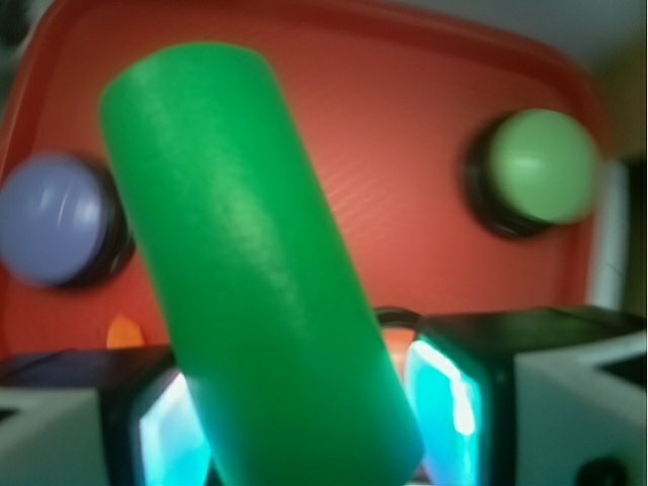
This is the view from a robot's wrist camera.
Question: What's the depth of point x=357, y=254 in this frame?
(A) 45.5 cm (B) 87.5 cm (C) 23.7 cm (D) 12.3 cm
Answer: C

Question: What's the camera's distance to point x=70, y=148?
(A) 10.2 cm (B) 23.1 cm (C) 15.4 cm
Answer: B

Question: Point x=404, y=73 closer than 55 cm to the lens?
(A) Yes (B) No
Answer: A

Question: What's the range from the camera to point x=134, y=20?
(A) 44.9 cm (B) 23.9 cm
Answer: B

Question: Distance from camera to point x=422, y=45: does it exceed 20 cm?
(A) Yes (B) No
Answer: A

